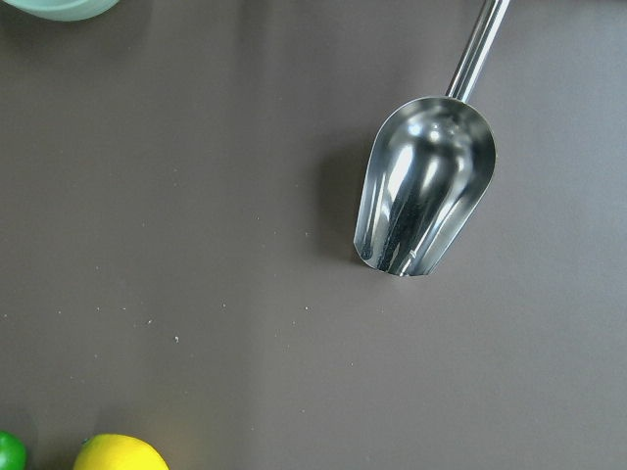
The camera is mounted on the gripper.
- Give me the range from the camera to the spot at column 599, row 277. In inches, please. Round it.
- Roughly 15 in.
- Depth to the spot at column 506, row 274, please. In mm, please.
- Roughly 390 mm.
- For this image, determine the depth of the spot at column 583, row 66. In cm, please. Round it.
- Roughly 40 cm.
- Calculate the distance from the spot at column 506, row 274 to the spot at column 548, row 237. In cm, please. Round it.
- Roughly 5 cm.
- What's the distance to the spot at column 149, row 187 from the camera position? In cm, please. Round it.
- Roughly 39 cm.
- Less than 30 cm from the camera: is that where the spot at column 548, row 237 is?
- No.
